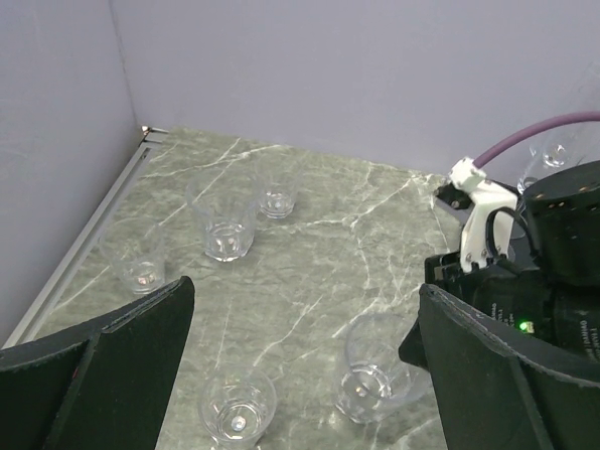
Operator: Question for the scene: gripper goes 100 millimetres ahead in its facing direction — is the small tumbler seen at [133, 247] still beyond it? (yes/no)
Robot: yes
Operator: Could you tell me how far to the left or right the small tumbler seen at [133, 247] is from the fingers? Roughly is fine.
Robot: 229 millimetres left, approximately.
